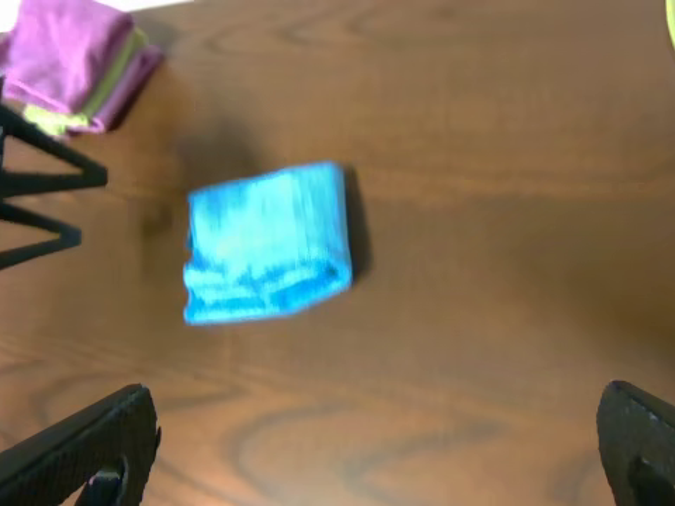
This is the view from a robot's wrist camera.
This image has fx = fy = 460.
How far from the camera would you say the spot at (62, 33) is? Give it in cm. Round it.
The camera is 57 centimetres from the spot at (62, 33).
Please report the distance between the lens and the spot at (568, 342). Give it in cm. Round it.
It's roughly 31 centimetres from the lens.
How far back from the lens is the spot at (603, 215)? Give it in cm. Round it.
Roughly 34 centimetres from the viewpoint.
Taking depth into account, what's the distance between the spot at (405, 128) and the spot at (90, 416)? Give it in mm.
Approximately 403 millimetres.
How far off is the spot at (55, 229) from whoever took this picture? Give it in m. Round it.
0.38 metres.
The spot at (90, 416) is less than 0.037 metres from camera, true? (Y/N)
N
